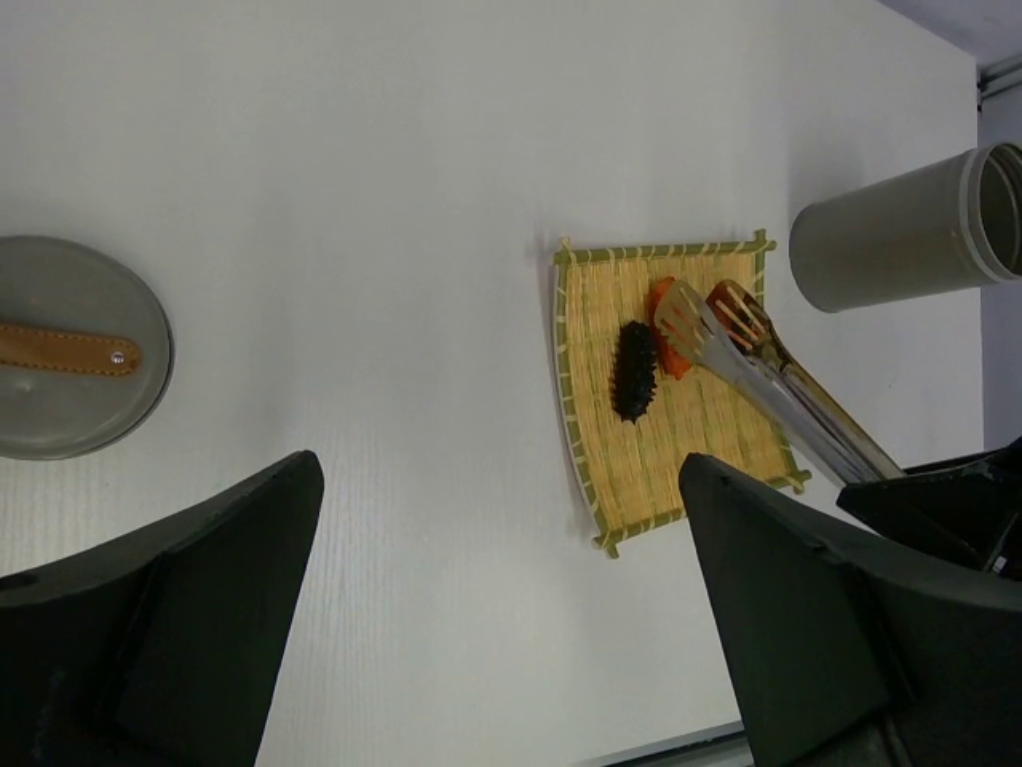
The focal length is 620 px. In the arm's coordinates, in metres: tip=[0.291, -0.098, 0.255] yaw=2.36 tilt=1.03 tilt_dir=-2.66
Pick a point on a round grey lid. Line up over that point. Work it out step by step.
Round grey lid: at (58, 286)
Where the gripper would land: (315, 453)
Error right in the image ≈ -0.128 m
Error up in the image ≈ 0.079 m
Image right, in the arm's axes = (cos(yaw), sin(yaw)) = (cos(2.36), sin(2.36)) = (-0.710, 0.704)
Image up, in the arm's axes = (-sin(yaw), cos(yaw)) = (-0.704, -0.710)
Move = error right × image right + error up × image up = -0.128 × (-0.710, 0.704) + 0.079 × (-0.704, -0.710) = (0.035, -0.146) m
Goal = tip + move = (0.291, -0.098) + (0.035, -0.146) = (0.326, -0.244) m
Distance to move = √(0.035² + (-0.146)²) = 0.150 m
Lined up before moving (within 0.02 m)? 0.150 ≥ 0.02, so no
